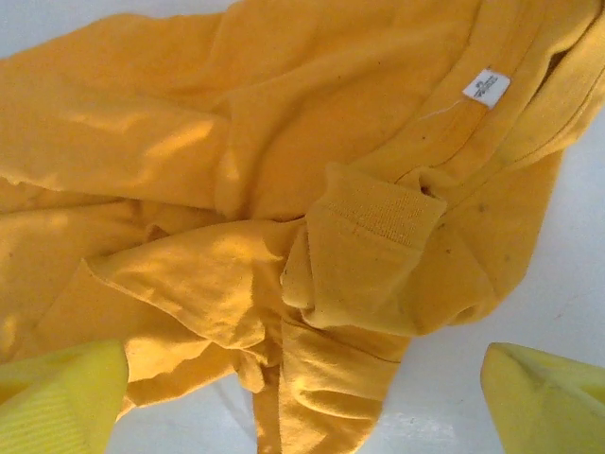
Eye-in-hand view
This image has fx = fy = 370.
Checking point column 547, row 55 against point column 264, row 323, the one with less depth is point column 547, row 55.
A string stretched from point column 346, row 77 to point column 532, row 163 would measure 10.3 cm.
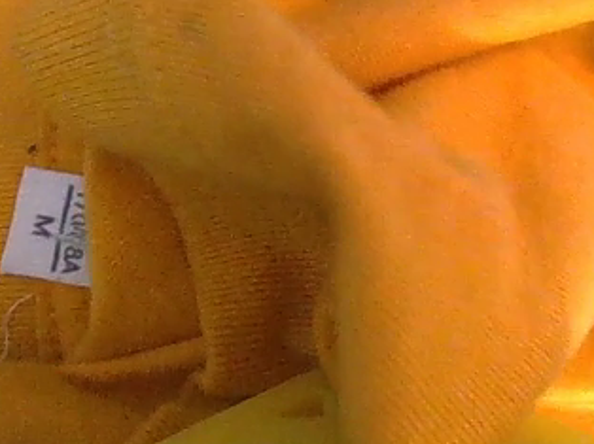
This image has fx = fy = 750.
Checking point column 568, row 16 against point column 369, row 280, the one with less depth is point column 369, row 280.
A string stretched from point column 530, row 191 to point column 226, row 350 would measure 4.0 cm.
